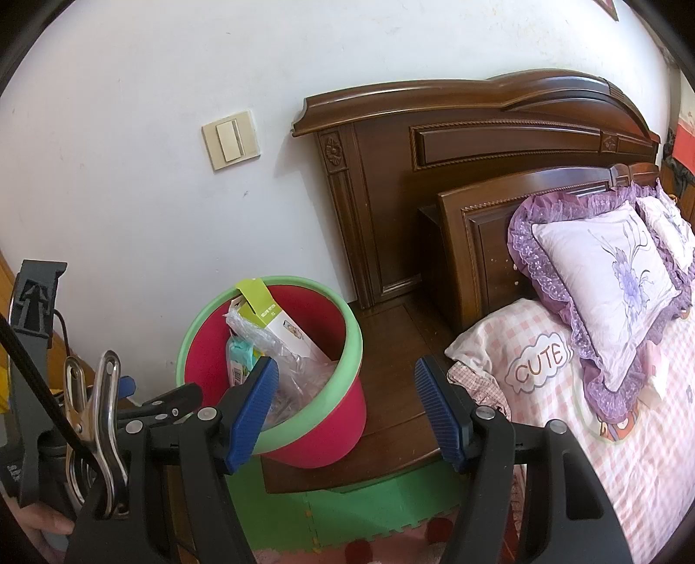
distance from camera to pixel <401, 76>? Roughly 37.4 cm.
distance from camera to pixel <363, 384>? Roughly 51.4 cm.
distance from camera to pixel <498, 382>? Roughly 43.3 cm.
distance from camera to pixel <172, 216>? Roughly 42.4 cm.
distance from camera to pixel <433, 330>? Roughly 57.3 cm.
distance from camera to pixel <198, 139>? Roughly 35.9 cm.
